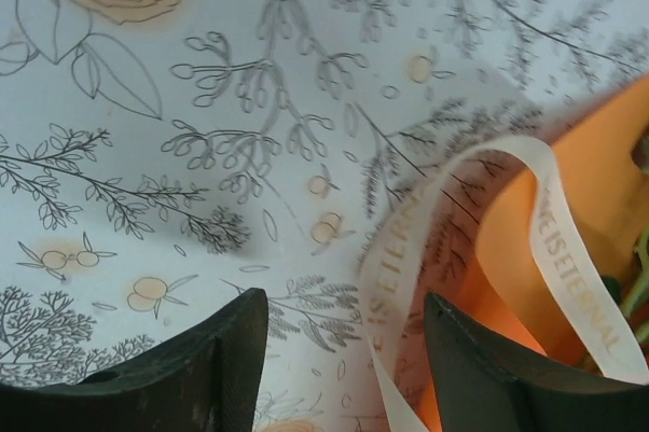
Someone sees this photo reflected in a mirror. Which half, left or right, should they look at to find the part of the paper located at (604,180)?
a) right
b) left
=> b)
Assuming grippers parked at each side edge of the image and the closer one picks things up, will the left gripper pick up the paper located at (604,180)?
a) no
b) yes
=> a)
